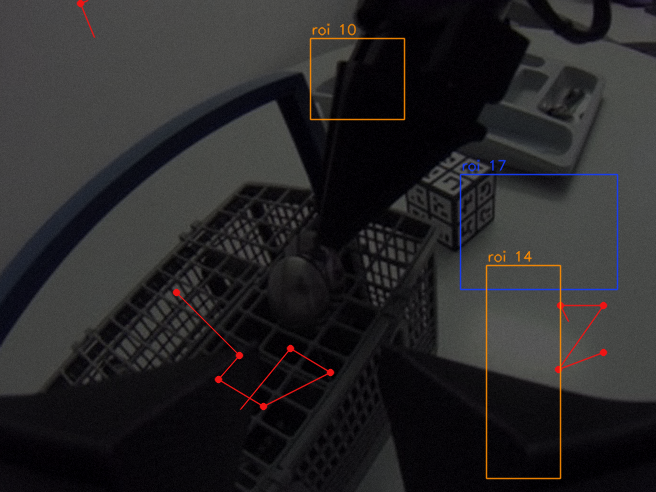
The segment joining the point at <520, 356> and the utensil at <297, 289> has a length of 8 inches.
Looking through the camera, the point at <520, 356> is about 11 inches away.
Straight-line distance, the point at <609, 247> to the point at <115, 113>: 28 inches.
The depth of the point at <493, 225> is 15 inches.
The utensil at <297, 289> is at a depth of 7 inches.
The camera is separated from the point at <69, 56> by 20 inches.
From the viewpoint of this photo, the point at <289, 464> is 6 inches away.
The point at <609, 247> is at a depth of 13 inches.
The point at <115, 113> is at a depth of 24 inches.
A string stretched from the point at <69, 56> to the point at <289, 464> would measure 25 inches.
